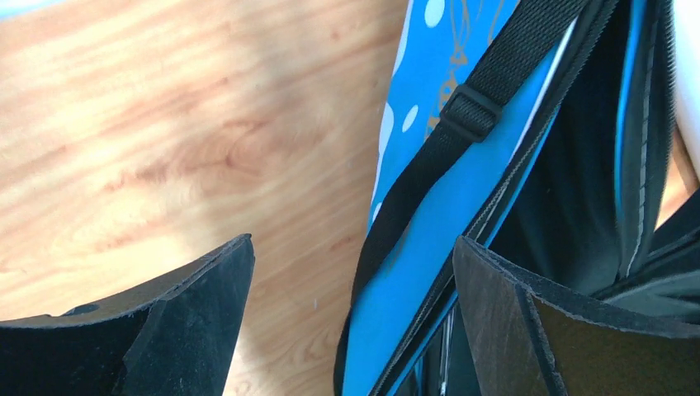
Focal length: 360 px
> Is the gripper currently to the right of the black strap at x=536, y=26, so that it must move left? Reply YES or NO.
NO
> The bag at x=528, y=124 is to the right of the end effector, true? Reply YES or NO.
YES
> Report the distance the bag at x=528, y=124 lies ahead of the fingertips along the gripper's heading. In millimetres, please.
32
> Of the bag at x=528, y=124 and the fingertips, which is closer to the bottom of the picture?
the fingertips
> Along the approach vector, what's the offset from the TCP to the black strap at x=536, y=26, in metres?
0.054
